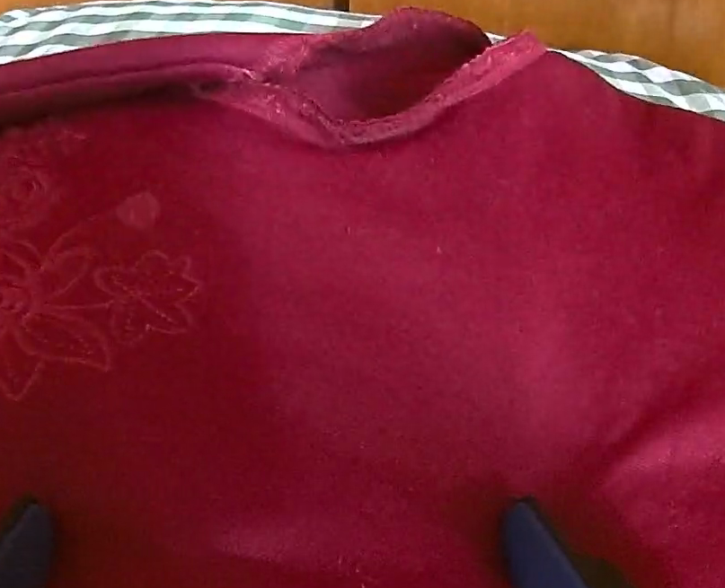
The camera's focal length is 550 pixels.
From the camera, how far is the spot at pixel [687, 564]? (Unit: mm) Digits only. 103
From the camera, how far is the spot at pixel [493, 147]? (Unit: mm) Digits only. 181
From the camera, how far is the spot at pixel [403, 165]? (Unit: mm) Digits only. 172
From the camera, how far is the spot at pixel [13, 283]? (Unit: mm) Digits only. 129
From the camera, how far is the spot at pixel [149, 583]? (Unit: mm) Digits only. 90
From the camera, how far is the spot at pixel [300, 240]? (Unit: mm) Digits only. 149
